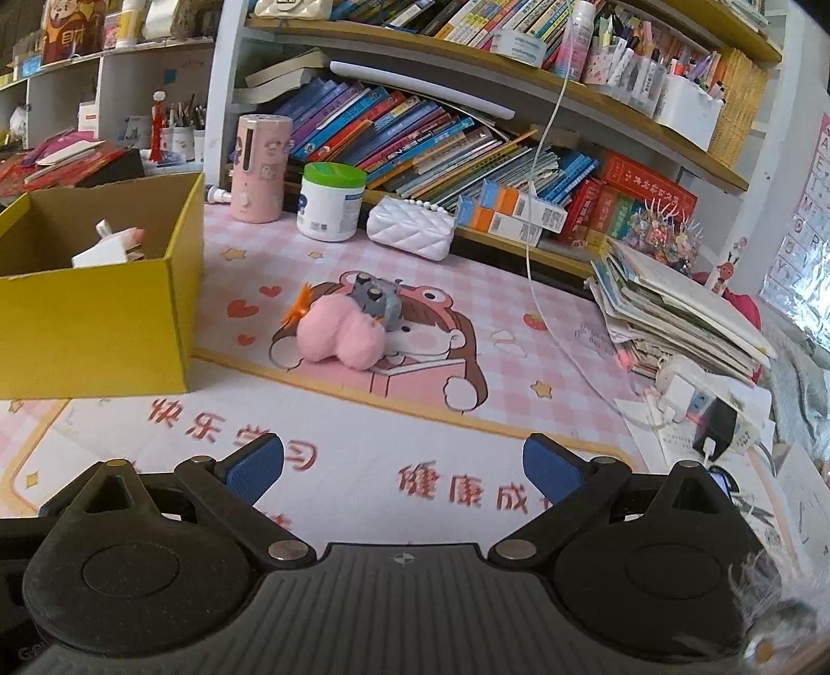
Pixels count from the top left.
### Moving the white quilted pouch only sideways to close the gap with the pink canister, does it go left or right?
left

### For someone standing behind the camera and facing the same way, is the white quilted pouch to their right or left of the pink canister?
right

